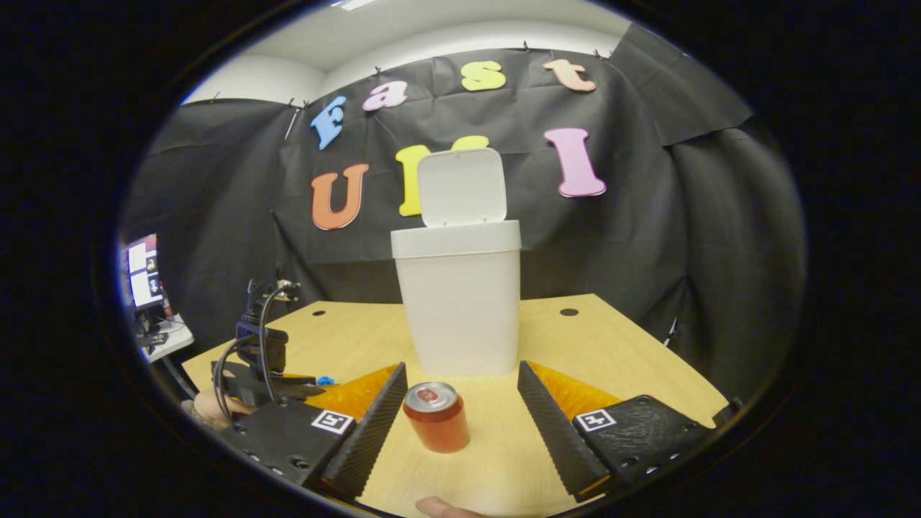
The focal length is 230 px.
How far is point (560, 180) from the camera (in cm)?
65.5
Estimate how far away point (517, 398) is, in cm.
29.8
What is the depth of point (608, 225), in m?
0.652
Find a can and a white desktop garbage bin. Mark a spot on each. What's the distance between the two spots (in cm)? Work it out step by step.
Can: at (433, 401), depth ~ 18.2 cm
White desktop garbage bin: at (458, 256), depth ~ 32.5 cm
Offset across the image ~ 16.3 cm
Depth offset = 32.5 - 18.2 = 14.3 cm
Straight-line distance = sqrt(offset across the image**2 + depth offset**2) = sqrt(16.3**2 + 14.3**2) = 21.7 cm
